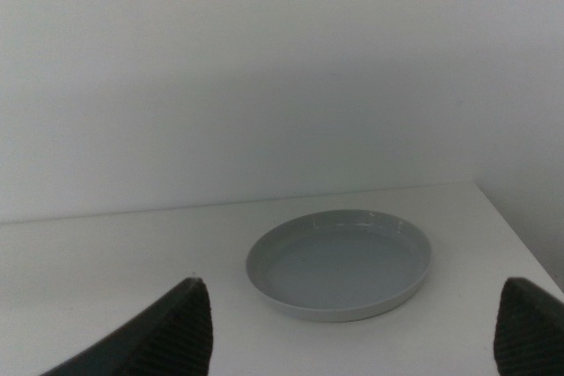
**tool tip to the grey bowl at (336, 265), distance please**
It's 370 millimeters.

